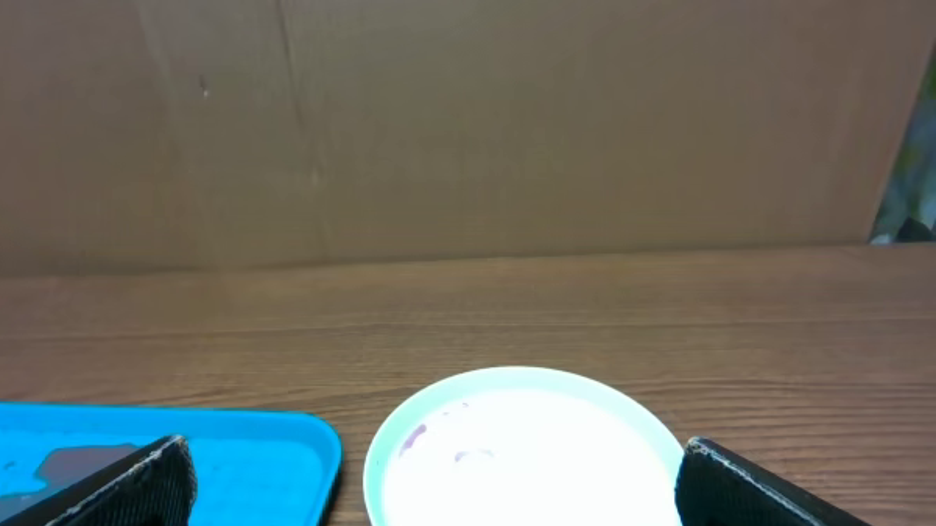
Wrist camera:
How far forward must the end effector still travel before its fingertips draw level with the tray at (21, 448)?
The tray at (21, 448) lies ahead of the gripper tips, along the gripper axis, by 210mm.

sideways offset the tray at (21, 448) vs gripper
Centering the tool tip on the tray at (21, 448) calls for a sideways translation of 307mm left.

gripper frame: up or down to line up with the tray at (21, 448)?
In the gripper's frame, pointing straight at the tray at (21, 448) requires the gripper to move down.

